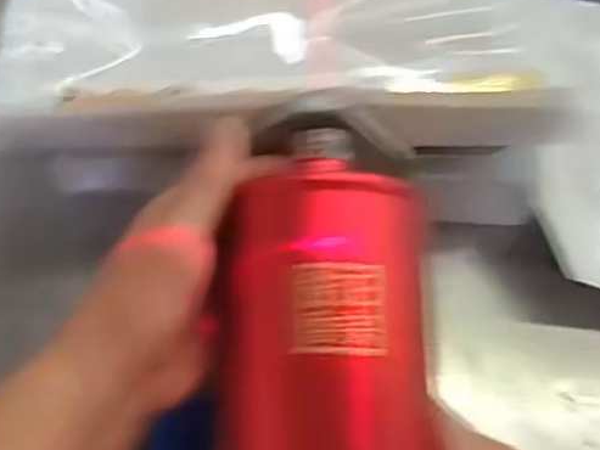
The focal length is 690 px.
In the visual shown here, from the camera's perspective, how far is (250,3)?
46.7cm

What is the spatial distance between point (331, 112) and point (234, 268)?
8.9 cm

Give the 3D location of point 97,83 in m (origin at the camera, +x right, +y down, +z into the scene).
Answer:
(-0.127, -0.089, 0.416)

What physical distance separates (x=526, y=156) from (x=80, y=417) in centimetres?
28.1

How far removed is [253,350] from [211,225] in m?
0.053

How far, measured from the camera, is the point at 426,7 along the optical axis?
457mm

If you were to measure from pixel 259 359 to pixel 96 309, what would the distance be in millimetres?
69

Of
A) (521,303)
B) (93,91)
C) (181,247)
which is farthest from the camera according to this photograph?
(521,303)

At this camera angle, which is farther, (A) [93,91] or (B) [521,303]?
(B) [521,303]

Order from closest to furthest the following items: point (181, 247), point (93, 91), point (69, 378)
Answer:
point (69, 378) < point (181, 247) < point (93, 91)

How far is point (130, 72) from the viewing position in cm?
43.4

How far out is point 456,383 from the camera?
1.306ft

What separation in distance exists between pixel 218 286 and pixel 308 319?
0.044 m

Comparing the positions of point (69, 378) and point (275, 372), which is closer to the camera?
point (69, 378)

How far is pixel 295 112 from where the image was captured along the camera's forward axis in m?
0.328

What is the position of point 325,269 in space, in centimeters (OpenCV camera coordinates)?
(0.8, 1.6, 26.8)

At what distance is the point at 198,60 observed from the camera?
1.479 ft

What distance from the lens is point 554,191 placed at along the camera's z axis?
1.360ft

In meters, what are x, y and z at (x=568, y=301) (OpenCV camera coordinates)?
(0.153, 0.044, 0.454)

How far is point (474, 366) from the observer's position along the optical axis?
40.9cm

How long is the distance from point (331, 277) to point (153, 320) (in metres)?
0.069

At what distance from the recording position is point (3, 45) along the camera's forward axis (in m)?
0.397
